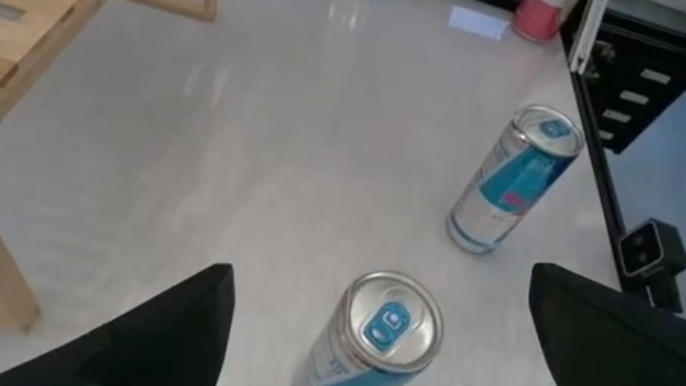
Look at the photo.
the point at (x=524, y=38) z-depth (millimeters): 694
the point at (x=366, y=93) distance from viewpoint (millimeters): 539
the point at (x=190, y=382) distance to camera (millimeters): 83
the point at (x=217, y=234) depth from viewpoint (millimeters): 388
